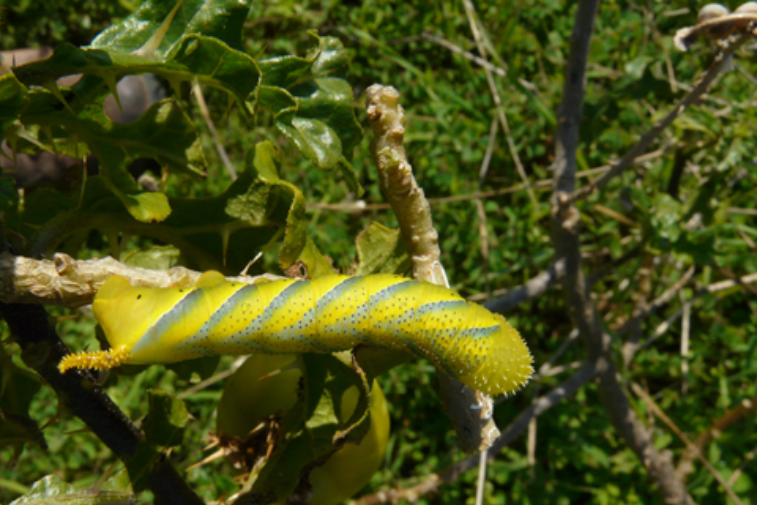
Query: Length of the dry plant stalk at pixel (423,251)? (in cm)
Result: It measures roughly 8.8 cm.
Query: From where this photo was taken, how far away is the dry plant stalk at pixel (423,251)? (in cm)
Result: About 24.6 cm.
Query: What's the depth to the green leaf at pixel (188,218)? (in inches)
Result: The green leaf at pixel (188,218) sits about 10.5 in away.
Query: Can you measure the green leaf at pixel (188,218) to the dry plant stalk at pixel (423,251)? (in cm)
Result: About 6.2 cm, straight-line.
